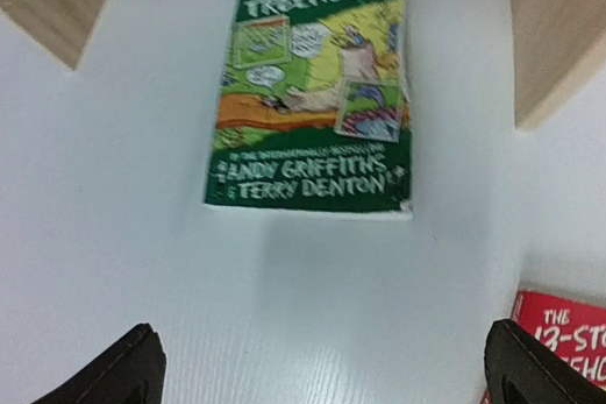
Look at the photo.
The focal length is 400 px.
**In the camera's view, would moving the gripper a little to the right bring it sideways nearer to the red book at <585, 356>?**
Yes

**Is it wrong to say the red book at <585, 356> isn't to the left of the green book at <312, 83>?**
No

